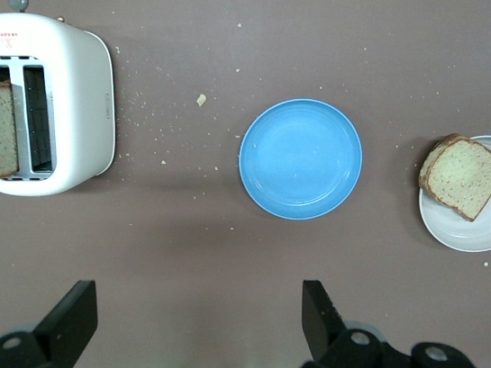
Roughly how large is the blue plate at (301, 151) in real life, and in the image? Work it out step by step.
True size ≈ 19.8 cm
Opposite edges: (239, 159), (361, 159)
Size in pixels = 361 - 239 = 122 px
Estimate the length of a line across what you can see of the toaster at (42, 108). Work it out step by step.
True size ≈ 21.3 cm
Opposite edges: (30, 13), (54, 192)
Size in pixels = √((54 - 30)² + (192 - 13)²) = 181 px
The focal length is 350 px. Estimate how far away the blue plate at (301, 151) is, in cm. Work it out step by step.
Distance from the camera = focal length · true size / size in pixels = 350 · 19.8 / 122 = 56.8 cm
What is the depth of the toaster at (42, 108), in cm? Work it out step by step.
Distance from the camera = focal length · true size / size in pixels = 350 · 21.3 / 181 = 41.2 cm
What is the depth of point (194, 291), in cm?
62.5
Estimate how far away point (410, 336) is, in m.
0.635
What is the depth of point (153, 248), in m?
0.613
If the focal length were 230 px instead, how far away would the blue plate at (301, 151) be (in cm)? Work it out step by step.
Distance from the camera = focal length · true size / size in pixels = 230 · 19.8 / 122 = 37.3 cm
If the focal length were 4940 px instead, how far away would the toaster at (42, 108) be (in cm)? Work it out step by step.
Distance from the camera = focal length · true size / size in pixels = 4940 · 21.3 / 181 = 581.3 cm
